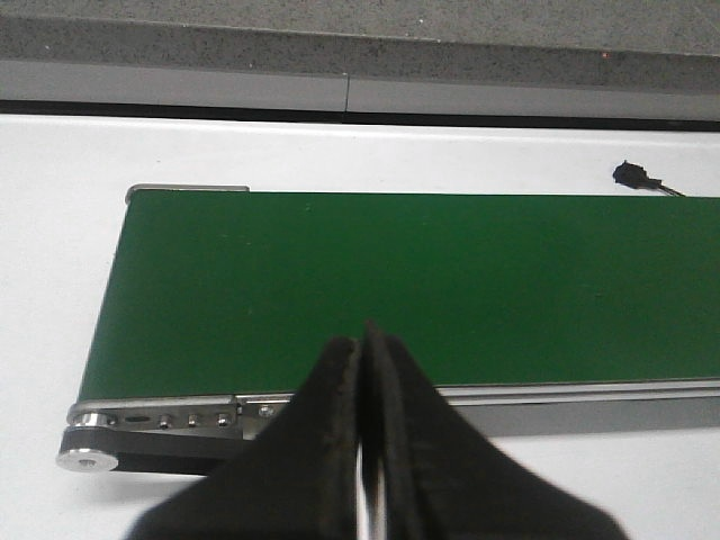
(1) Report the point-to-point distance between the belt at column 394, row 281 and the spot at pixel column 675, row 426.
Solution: 217 mm.
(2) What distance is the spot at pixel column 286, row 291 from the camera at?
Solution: 333 mm.
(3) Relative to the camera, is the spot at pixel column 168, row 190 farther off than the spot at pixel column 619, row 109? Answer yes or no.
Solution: No.
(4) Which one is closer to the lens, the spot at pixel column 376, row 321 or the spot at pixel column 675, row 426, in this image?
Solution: The spot at pixel column 376, row 321.
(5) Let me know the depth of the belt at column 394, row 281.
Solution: 347 mm.
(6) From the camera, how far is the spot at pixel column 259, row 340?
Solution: 309 mm.
